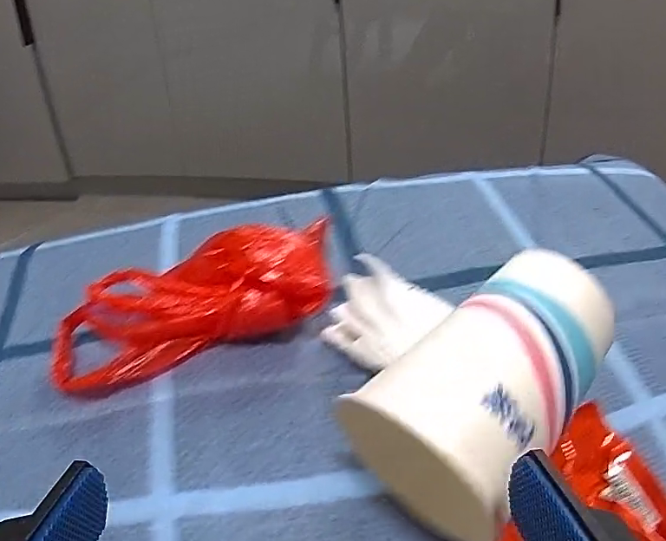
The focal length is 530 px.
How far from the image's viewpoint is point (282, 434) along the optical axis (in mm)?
205

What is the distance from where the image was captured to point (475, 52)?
0.978m

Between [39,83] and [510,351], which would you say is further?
[39,83]

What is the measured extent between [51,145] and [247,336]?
1388mm

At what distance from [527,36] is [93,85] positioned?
1.017 metres

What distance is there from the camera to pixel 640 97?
93.0 cm

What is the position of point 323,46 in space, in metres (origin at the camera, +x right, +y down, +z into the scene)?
(-0.016, -0.466, 1.045)

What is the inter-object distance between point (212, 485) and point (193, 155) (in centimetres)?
118.9

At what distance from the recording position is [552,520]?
87mm

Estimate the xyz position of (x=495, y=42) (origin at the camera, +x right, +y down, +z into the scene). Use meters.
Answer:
(0.322, -0.451, 0.956)

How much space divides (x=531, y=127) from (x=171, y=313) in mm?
1002

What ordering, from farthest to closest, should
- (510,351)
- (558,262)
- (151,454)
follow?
(151,454) > (558,262) > (510,351)

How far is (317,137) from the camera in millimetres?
1183

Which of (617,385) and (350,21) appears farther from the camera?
(350,21)

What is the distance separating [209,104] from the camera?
1184mm

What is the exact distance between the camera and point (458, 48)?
98.3 cm

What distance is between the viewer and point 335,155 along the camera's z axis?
1.199 m
